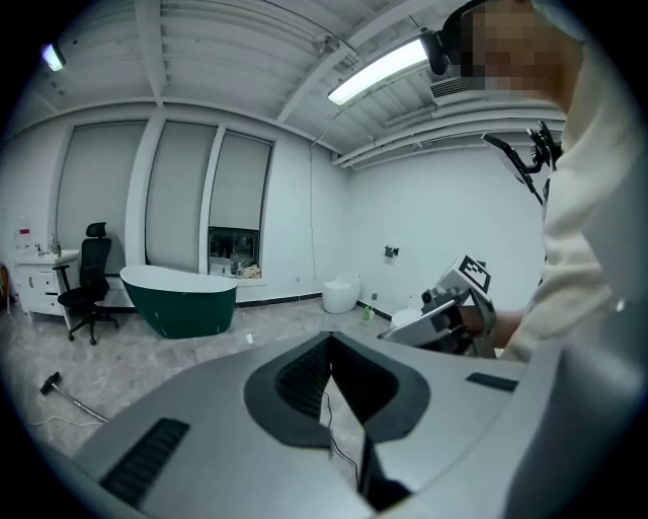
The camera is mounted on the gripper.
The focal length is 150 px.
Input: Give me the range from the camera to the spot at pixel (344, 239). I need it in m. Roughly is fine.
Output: Roughly 2.9 meters.
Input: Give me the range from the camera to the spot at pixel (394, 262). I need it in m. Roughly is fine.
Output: Roughly 2.1 meters.
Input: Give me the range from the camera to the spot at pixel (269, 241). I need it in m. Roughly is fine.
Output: Roughly 2.2 meters.
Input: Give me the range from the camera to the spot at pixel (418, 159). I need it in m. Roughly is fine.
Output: Roughly 1.8 meters.
